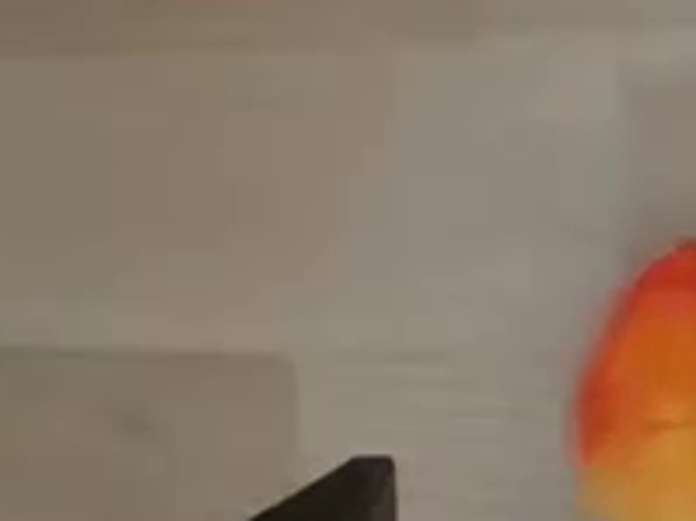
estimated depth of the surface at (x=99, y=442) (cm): 19.9
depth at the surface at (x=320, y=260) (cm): 17.7
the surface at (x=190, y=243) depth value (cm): 18.8
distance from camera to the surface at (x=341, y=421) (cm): 17.7
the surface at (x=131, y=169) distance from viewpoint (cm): 19.2
